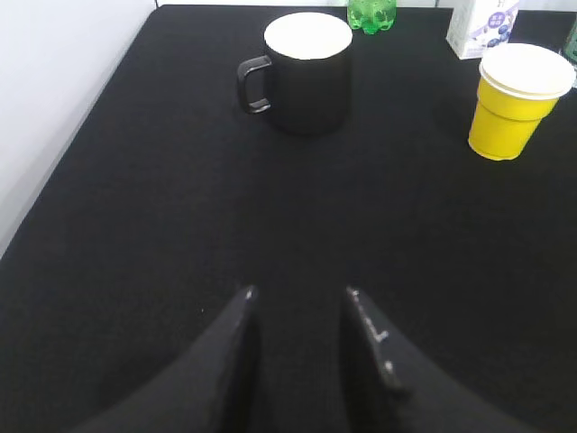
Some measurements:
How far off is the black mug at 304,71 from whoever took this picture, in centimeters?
39.0 cm or so.

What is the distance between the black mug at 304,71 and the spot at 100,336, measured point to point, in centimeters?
I'd say 26.4 cm.

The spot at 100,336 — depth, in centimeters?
Close to 30.1 cm.

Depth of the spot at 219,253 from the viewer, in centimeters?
About 34.3 cm from the camera.

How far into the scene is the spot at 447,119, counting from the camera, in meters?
Approximately 0.446 m.

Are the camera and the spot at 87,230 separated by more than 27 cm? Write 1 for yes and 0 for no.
1

